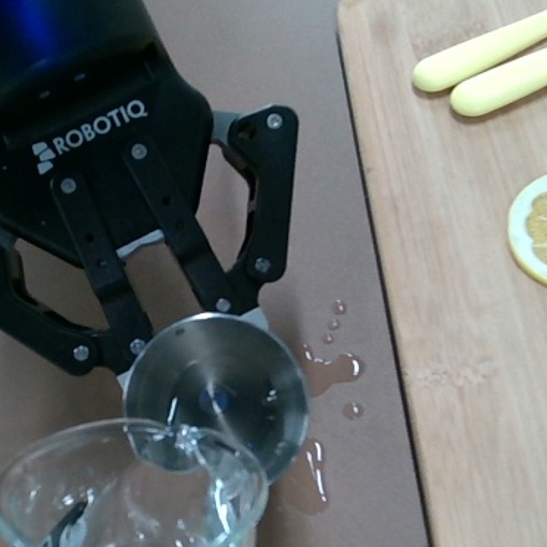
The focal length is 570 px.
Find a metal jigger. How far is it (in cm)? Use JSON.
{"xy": [219, 372], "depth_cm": 16.0}
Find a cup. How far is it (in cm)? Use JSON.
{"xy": [127, 518], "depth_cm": 12.5}
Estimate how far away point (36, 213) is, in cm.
18.5
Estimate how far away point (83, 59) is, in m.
0.165
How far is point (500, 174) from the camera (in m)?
0.260
